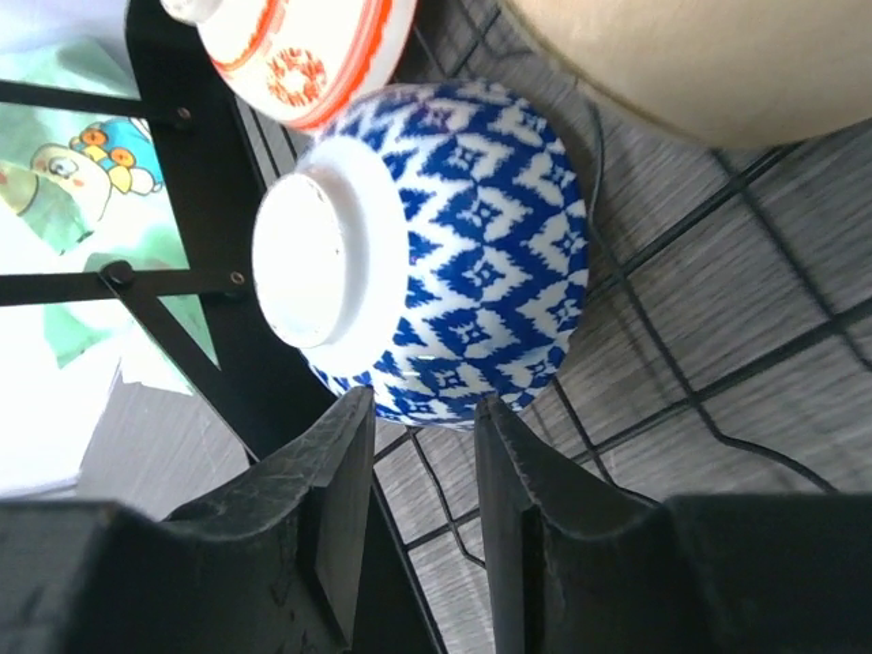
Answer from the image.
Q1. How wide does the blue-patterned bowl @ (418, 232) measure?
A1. 95 mm

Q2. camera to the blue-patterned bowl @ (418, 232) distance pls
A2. 147 mm

